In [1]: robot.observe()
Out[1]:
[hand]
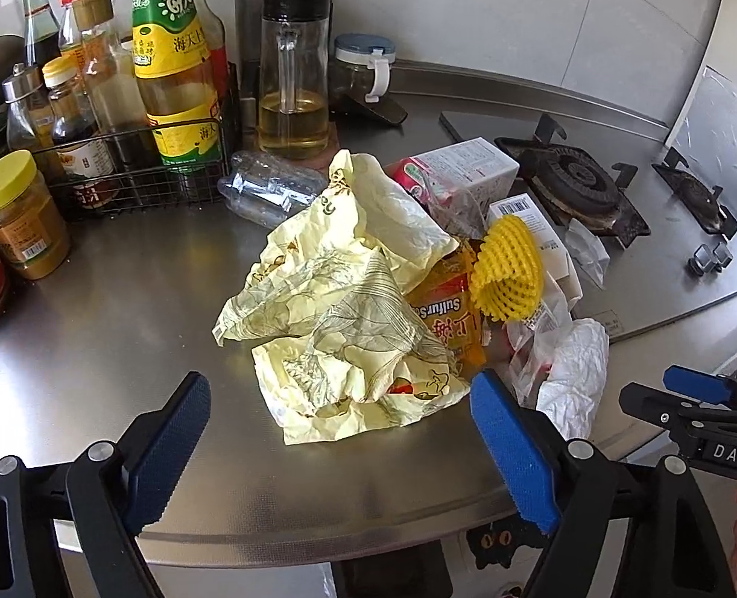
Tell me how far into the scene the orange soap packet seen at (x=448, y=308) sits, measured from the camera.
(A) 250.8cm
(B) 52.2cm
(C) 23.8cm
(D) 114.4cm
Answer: C
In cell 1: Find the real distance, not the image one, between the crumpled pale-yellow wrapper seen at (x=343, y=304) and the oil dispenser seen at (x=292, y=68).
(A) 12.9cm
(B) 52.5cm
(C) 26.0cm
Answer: C
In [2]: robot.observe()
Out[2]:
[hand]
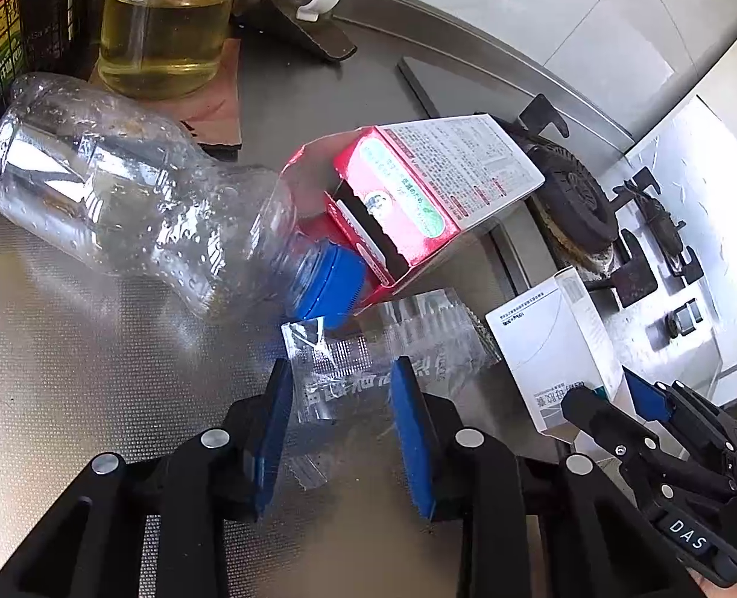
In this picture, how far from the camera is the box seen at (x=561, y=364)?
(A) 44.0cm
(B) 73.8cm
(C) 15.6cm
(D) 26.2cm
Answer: C
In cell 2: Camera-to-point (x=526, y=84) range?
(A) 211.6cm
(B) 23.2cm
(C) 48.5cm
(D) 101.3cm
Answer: C
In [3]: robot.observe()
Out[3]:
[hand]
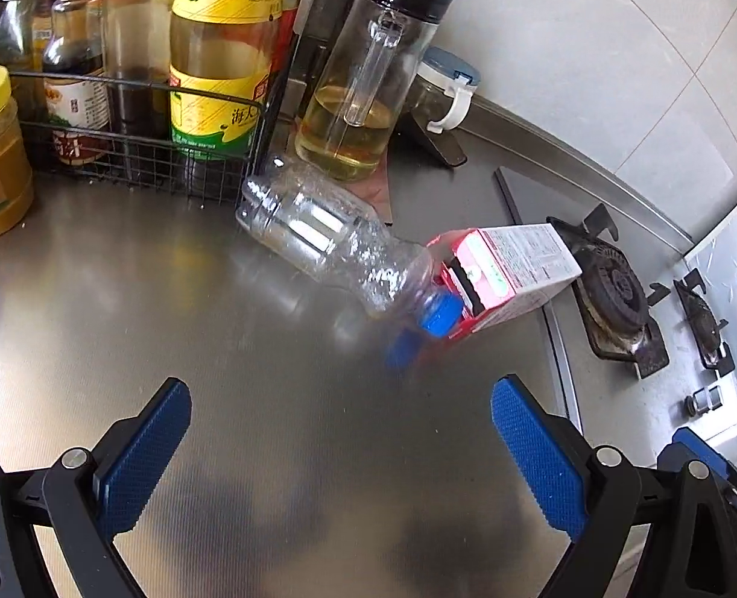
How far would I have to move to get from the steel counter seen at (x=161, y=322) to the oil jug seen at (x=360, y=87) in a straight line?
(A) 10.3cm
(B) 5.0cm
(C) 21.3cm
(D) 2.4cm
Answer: C
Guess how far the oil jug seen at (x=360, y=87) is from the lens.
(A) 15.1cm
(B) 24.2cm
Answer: B
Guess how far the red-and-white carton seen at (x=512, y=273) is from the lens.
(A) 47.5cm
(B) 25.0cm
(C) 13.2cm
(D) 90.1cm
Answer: B
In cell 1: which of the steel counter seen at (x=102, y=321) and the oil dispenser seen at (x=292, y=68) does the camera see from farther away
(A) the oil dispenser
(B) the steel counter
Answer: A
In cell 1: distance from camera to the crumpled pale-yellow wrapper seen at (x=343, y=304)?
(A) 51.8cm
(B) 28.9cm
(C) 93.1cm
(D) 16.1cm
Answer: D
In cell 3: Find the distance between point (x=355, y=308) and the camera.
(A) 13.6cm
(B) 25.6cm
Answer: B
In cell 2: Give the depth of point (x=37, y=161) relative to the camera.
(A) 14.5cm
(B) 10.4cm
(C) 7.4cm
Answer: C
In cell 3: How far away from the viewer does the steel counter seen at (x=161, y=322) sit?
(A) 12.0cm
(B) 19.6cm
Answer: B
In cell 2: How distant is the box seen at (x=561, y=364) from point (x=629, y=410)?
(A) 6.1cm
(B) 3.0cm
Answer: A
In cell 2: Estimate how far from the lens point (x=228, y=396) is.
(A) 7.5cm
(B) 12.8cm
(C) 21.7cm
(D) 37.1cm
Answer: B
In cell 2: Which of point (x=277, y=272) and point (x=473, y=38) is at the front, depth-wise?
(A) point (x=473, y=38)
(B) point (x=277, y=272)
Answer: B
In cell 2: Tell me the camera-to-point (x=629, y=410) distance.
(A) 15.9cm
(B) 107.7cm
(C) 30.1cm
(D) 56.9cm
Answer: A
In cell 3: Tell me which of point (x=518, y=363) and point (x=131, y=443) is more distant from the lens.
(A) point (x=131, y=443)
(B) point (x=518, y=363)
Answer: B
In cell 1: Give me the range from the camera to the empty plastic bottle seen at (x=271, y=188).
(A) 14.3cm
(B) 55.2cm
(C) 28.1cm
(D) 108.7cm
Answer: C
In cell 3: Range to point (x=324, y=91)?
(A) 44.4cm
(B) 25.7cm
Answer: B
